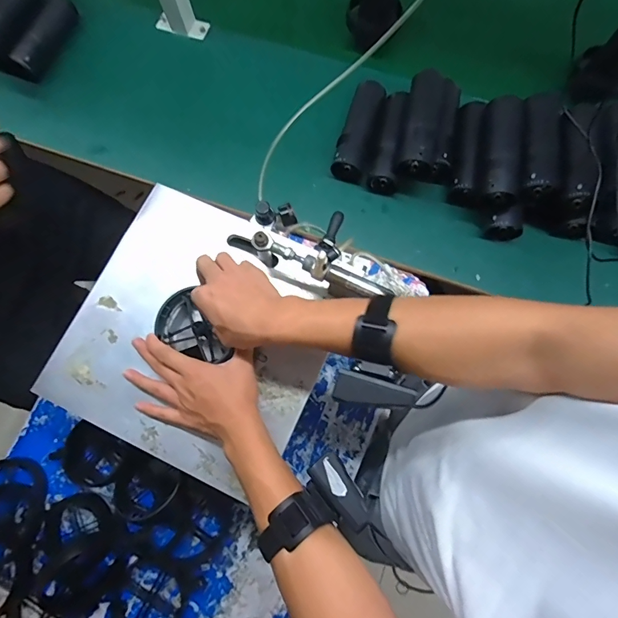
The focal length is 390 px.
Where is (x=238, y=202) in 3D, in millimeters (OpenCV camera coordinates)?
(-126, -192, 691)

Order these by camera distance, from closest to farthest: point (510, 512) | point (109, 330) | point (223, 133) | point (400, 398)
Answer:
1. point (510, 512)
2. point (400, 398)
3. point (109, 330)
4. point (223, 133)

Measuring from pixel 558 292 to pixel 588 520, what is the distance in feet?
1.534

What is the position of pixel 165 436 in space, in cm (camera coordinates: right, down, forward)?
(-16.4, 14.5, 43.9)

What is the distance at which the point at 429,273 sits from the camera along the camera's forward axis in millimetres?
629

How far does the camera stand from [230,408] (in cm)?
39.4

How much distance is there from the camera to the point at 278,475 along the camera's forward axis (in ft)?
1.176

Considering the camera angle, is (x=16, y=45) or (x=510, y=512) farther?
(x=16, y=45)

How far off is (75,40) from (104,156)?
0.886 feet

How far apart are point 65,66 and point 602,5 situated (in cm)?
94.0

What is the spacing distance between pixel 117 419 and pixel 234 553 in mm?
275

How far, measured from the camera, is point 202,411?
15.93 inches

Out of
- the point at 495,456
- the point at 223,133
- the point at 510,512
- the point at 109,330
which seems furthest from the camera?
the point at 223,133

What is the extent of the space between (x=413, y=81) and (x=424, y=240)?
25.6 cm

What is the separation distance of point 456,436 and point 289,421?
18.1cm

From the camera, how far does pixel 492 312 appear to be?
0.302 metres

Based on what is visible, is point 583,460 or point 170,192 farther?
point 170,192

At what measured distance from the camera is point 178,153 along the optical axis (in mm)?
654

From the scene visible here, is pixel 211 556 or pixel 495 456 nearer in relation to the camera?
pixel 495 456

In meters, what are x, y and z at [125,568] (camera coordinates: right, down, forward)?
(-0.261, 0.368, 0.548)

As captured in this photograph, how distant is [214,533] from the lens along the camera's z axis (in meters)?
0.556

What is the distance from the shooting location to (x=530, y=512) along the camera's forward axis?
25.2cm

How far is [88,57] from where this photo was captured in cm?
69.7
